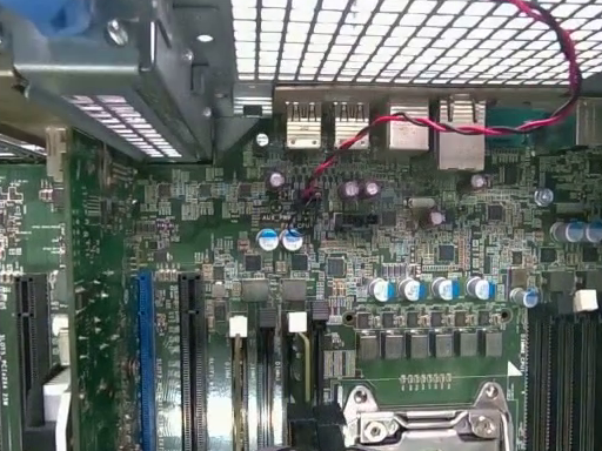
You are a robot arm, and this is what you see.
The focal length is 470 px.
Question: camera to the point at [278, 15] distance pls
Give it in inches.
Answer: Around 4.0in.

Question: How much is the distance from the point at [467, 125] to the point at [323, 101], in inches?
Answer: Around 2.0in.

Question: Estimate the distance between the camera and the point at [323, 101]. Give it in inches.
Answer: Around 6.5in.

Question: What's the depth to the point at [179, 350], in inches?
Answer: Around 7.2in.

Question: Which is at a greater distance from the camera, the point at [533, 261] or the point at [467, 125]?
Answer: The point at [533, 261].

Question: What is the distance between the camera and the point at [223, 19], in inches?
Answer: Around 4.0in.

